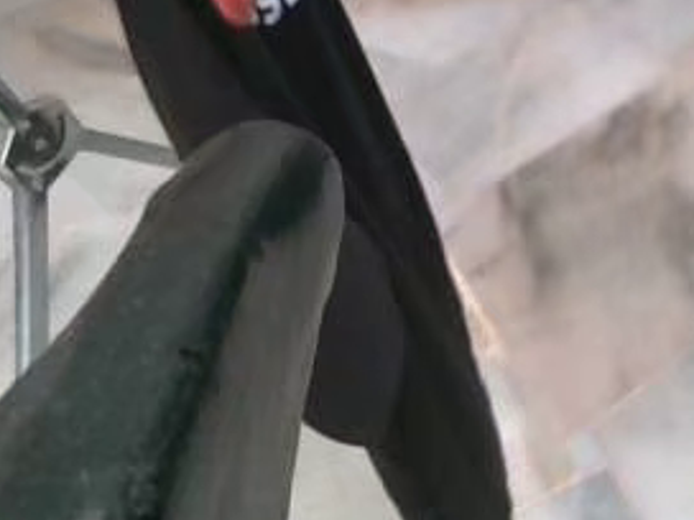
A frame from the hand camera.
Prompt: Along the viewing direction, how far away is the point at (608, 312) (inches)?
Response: 38

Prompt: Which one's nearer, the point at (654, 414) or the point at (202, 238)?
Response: point at (202, 238)

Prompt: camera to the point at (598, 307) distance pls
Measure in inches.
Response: 38

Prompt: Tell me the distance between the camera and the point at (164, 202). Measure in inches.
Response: 3

